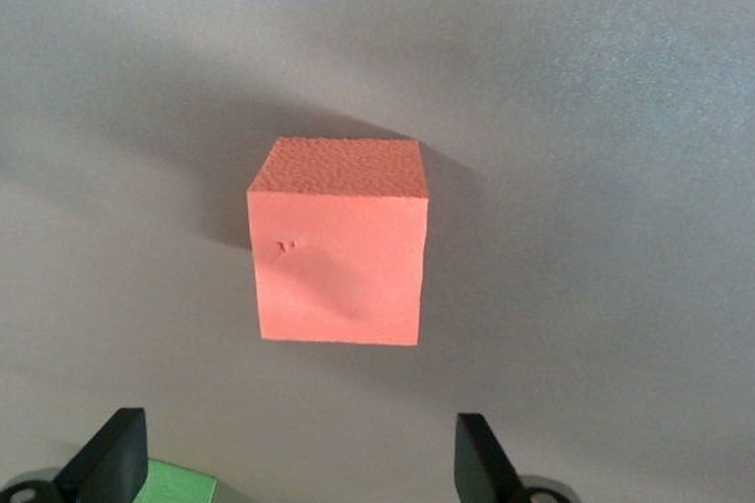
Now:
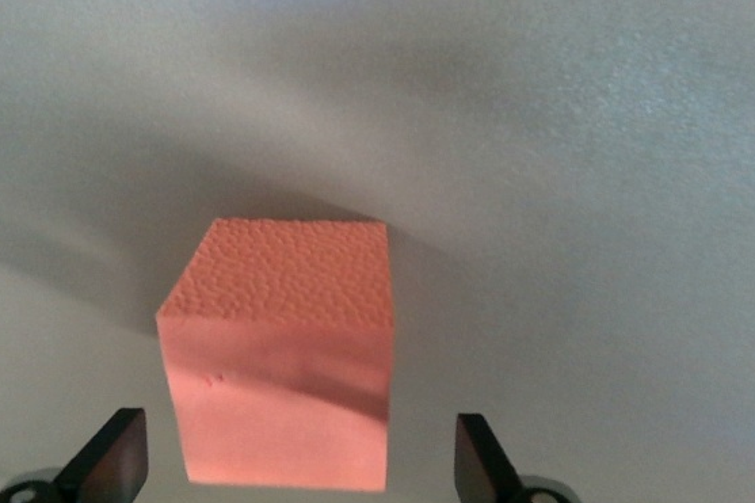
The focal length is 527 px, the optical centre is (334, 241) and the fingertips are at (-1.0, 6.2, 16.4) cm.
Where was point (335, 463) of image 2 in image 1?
[379, 320]
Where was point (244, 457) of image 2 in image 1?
[307, 314]
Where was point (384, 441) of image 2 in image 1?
[417, 300]
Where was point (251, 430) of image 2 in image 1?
[314, 288]
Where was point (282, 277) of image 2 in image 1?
[339, 171]
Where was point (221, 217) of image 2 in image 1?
[283, 136]
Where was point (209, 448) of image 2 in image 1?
[279, 304]
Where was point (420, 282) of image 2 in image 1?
[445, 192]
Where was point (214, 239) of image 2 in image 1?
[281, 149]
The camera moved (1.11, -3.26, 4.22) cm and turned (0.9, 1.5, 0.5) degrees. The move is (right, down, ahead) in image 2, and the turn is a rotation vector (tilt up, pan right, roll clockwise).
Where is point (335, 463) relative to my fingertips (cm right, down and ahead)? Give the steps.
In image 1: (379, 320)
Lens distortion: small
Without the rotation = (379, 320) rotated by (-0.9, -1.5, -0.5) degrees = (366, 328)
Disparity in y = 328 − 463 = -135 px
Pixels from centre = 328 − 241 = 87 px
Depth = (focal length × move down − pixels from centre × move ahead) / disparity = (527 × (-3.26) − 87 × 4.22) / (-135) = (-1718.02 − 367.14) / (-135) = -2085.16 / (-135) = 15.4 cm
Right of the camera = (x − centre x) × depth / focal length = (335 − 334) × 15.4 / 527 = 0.0 cm
Down from the camera = (y − centre y) × depth / focal length = (463 − 241) × 15.4 / 527 = 6.5 cm
Offset = (right, down, depth) − fingertips = (0.0, 6.5, 15.4) − (-1.0, 6.2, 16.4) = (1.0, 0.3, -1.0) cm
Between the fingers? yes
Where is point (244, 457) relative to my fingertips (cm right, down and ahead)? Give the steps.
In image 1: (307, 314)
Lens distortion: small
Without the rotation = (307, 314) rotated by (-0.9, -1.5, -0.5) degrees = (294, 323)
Disparity in y = 323 − 457 = -134 px
Pixels from centre = 323 − 241 = 82 px
Depth = (focal length × move down − pixels from centre × move ahead) / disparity = (527 × (-3.26) − 82 × 4.22) / (-134) = (-1718.02 − 346.04) / (-134) = -2064.06 / (-134) = 15.4 cm
Right of the camera = (x − centre x) × depth / focal length = (244 − 334) × 15.4 / 527 = -2.6 cm
Down from the camera = (y − centre y) × depth / focal length = (457 − 241) × 15.4 / 527 = 6.3 cm
Offset = (right, down, depth) − fingertips = (-2.6, 6.3, 15.4) − (-1.0, 6.2, 16.4) = (-1.6, 0.1, -1.0) cm
Between the fingers? yes
